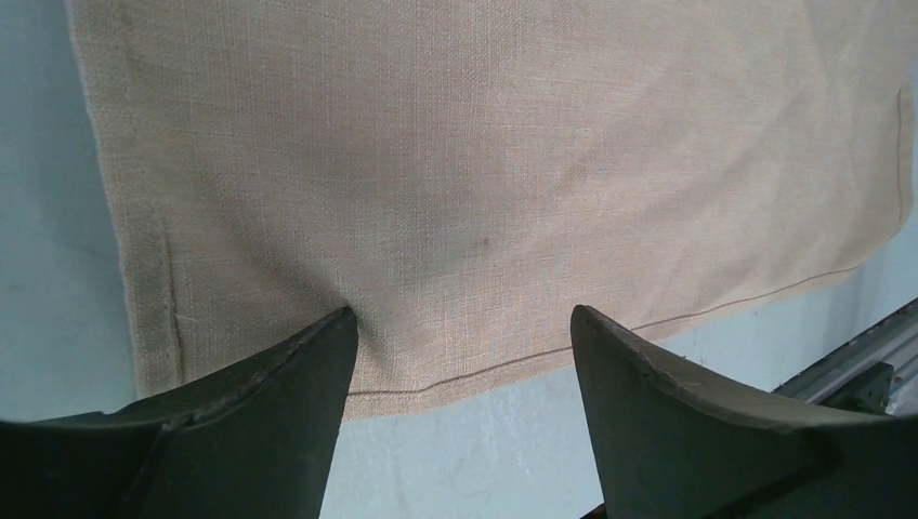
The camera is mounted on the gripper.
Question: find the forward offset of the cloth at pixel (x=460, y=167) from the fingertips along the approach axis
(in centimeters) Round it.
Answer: 5

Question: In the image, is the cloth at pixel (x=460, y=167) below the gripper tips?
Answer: no

